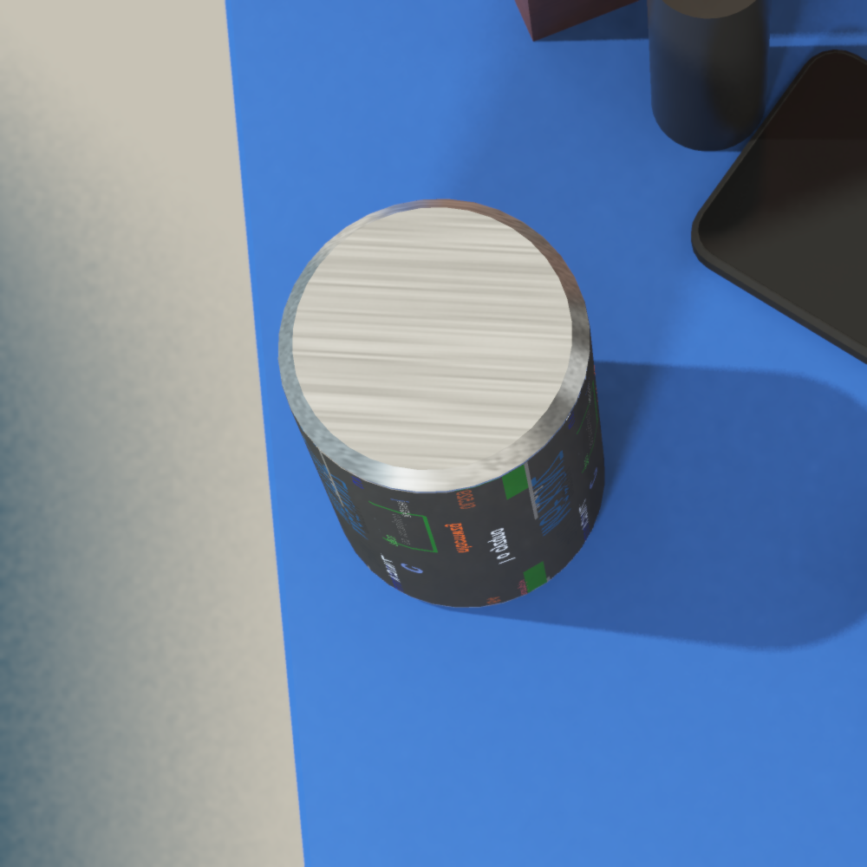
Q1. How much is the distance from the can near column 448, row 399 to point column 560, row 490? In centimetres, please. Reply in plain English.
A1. The distance separating the can near column 448, row 399 and point column 560, row 490 is roughly 5.1cm.

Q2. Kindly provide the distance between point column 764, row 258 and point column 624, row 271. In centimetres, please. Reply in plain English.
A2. The direct distance between point column 764, row 258 and point column 624, row 271 works out to 3.9cm.

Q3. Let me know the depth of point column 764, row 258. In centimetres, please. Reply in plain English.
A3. Point column 764, row 258 sits 73.5cm from the camera.

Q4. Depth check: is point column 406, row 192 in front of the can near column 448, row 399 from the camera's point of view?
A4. no

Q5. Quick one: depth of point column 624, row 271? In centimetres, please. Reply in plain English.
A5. The z-distance from the camera to point column 624, row 271 is 74.6cm.

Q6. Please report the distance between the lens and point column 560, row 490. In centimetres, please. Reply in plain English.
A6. As far as I can tell, point column 560, row 490 is 65.8cm from the camera.

